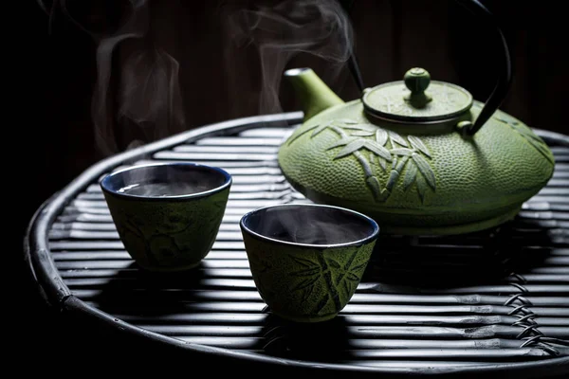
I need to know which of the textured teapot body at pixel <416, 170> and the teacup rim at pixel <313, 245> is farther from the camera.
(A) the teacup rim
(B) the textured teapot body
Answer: B
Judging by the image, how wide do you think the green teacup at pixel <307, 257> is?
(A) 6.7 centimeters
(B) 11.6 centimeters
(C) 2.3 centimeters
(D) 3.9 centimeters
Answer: A
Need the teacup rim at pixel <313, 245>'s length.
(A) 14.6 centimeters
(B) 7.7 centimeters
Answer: B
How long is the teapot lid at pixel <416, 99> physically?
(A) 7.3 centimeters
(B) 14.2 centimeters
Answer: A
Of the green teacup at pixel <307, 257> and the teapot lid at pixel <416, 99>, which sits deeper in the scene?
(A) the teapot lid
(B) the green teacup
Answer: A
